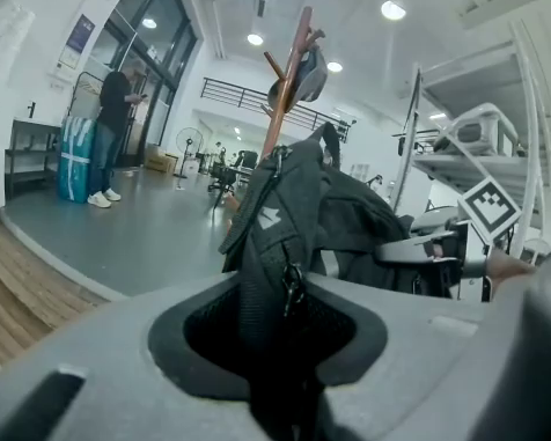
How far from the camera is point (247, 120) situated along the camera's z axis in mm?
5350

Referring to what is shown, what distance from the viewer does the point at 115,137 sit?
1.30 m

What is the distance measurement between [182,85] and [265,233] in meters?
5.97

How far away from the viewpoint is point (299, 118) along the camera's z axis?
5.52 m

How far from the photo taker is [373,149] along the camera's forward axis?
4725 millimetres

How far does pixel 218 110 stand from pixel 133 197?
15.268ft

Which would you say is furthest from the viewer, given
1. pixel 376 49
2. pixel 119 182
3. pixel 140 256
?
pixel 376 49

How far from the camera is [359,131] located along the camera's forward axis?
511.2cm

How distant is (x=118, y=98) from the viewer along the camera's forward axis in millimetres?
1103

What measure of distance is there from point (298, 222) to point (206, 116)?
21.927 ft

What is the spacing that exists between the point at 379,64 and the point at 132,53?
20.846ft

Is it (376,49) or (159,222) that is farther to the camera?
(376,49)

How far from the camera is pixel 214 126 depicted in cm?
540.9

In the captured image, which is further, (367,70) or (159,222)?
(367,70)

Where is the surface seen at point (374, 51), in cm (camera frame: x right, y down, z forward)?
(291.5, -450.7, 311.4)

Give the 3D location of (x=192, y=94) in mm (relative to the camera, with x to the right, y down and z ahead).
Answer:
(-2664, -3978, 4301)

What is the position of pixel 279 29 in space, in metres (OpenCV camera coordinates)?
(0.219, -5.225, 3.087)

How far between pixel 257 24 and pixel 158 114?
12.622 ft

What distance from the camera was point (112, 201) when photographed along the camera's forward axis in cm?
164.6

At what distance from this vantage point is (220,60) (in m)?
4.47

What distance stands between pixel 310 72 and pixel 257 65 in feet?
22.10

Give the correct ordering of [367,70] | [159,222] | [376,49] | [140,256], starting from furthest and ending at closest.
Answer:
[367,70] > [376,49] > [159,222] > [140,256]

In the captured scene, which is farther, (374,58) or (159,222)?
(374,58)
